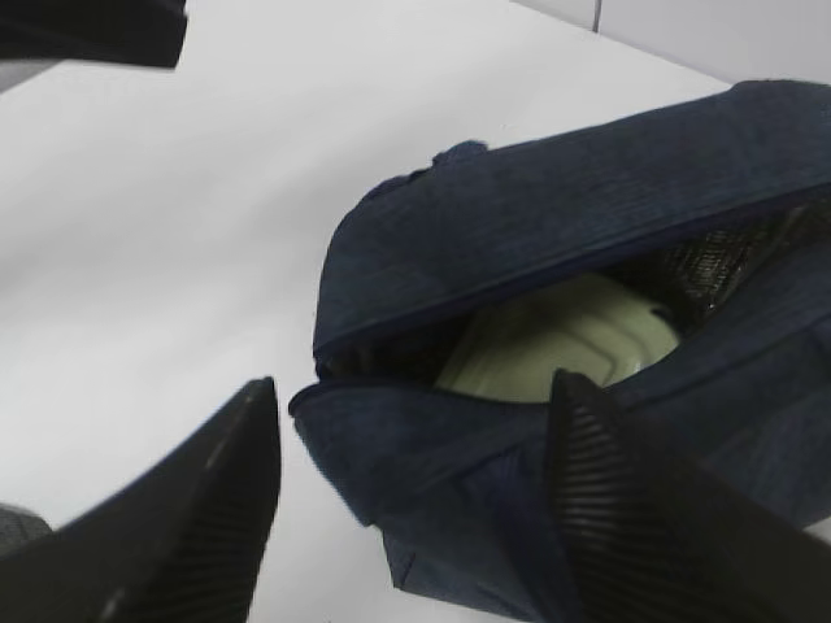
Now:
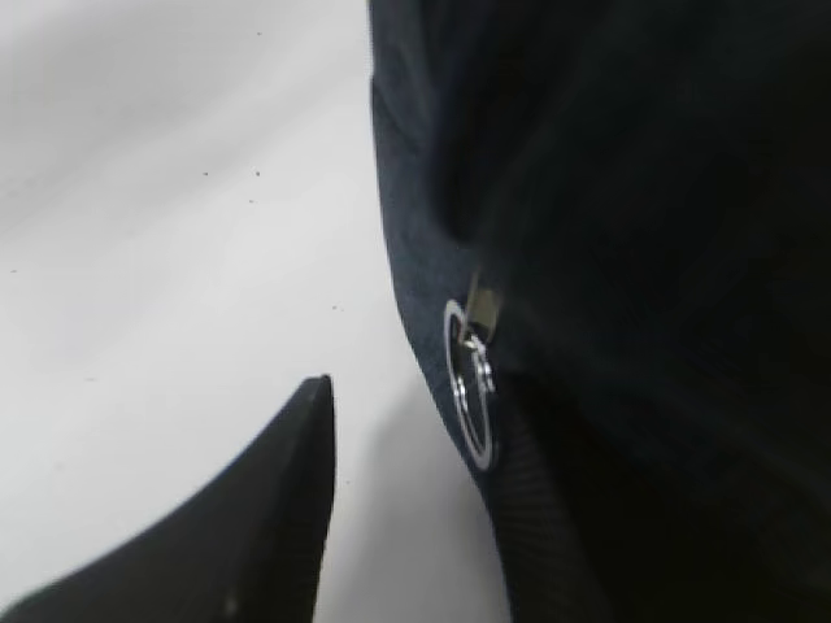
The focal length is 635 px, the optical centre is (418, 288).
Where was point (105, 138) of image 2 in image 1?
[250, 276]
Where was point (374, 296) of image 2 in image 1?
hidden
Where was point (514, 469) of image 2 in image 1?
on the gripper
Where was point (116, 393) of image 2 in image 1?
hidden
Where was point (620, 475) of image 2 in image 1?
on the gripper
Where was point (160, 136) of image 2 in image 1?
[278, 280]
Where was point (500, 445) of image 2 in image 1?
on the gripper
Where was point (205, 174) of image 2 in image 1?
[299, 308]
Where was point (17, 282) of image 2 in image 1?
[198, 357]
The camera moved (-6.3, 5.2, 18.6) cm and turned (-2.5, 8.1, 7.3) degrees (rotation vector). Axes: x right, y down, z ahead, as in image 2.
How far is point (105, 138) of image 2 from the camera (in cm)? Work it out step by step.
Same point in image 1: (250, 276)
Lens distortion: small
Corrected for the turn = (250, 276) rotated by (2.5, -8.1, -7.3) degrees = (148, 275)
Shift in y = 275 - 138 = 137 px
Pixels from centre = 275 - 288 = -13 px
Depth = (focal length * move down - pixels from centre * move ahead) / shift = (635 * 5.2 - (-13) * 18.6) / 137 = (3302 - (-241.8)) / 137 = 3543.8 / 137 = 25.9 cm
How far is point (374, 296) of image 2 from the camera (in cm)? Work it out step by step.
Same point in image 1: hidden, so can't triangulate
Depth by eye ~ 20.4 cm
